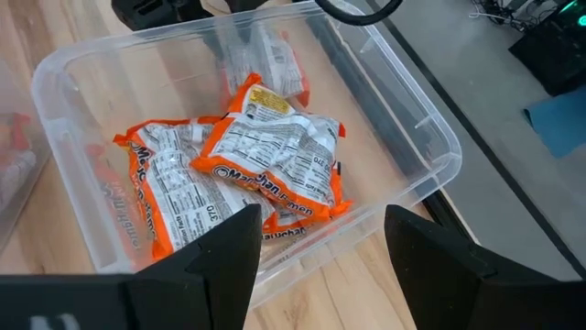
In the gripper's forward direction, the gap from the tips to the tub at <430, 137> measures 15 cm.
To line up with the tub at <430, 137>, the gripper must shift right.
